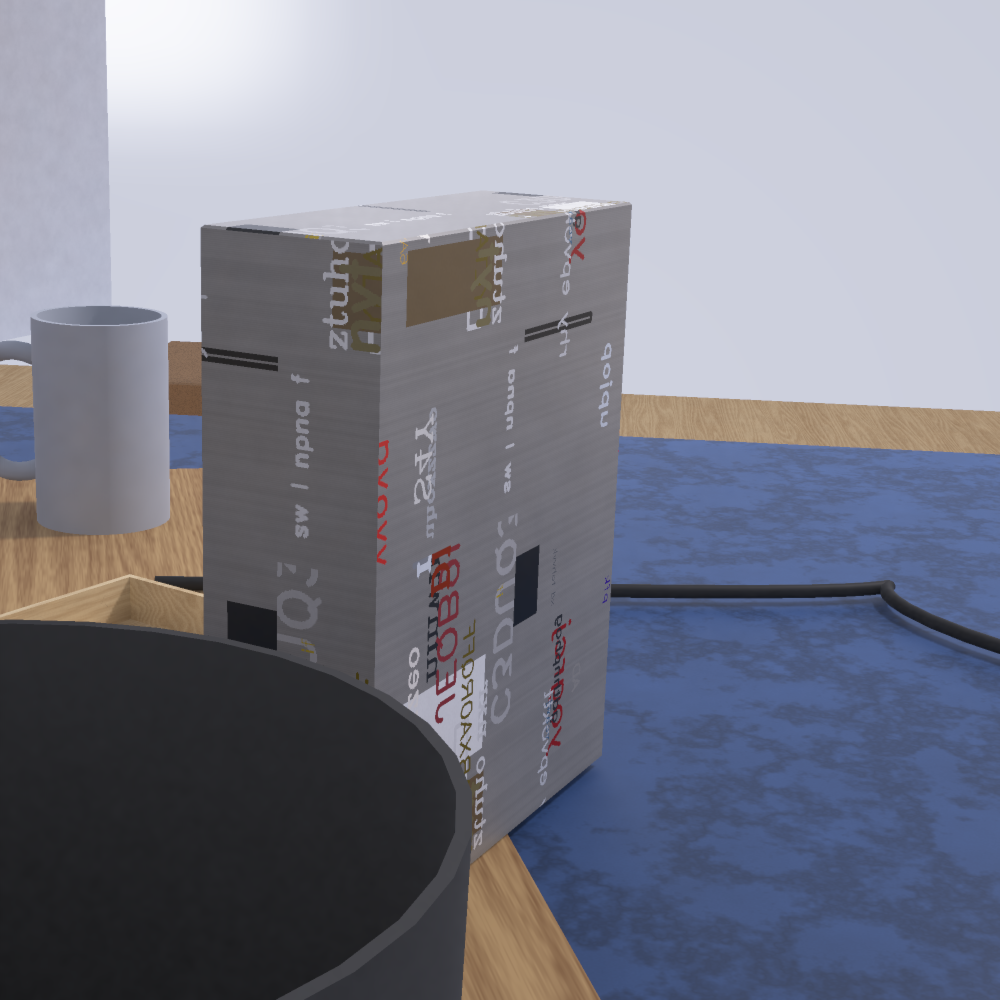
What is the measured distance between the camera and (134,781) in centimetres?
41.7

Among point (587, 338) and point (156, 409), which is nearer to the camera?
point (587, 338)

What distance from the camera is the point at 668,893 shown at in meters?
0.542

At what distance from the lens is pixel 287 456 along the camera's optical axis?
0.473m

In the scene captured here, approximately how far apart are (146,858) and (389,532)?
0.108 metres

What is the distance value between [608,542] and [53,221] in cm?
556.9

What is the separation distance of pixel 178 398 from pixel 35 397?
277.4 cm

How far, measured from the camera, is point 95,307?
0.925 meters

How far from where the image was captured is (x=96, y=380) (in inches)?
34.26

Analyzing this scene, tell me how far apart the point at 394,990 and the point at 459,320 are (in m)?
0.248

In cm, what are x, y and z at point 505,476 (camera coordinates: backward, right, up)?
(-53.0, 0.2, 0.7)

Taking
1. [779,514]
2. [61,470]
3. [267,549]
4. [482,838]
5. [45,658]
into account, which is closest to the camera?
[45,658]

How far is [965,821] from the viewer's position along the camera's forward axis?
0.601 meters

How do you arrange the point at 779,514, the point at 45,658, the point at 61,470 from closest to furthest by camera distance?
1. the point at 45,658
2. the point at 61,470
3. the point at 779,514

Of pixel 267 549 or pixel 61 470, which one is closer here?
pixel 267 549

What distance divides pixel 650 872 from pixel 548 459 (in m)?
0.135

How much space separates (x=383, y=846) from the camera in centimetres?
37.5

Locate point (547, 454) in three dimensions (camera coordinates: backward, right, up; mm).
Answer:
(-555, 15, 14)

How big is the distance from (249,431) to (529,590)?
0.122 metres

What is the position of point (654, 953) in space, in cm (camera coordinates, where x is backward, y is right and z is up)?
(-50.6, 4.5, -13.1)

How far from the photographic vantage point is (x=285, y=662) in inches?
15.49

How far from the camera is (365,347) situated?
0.454m
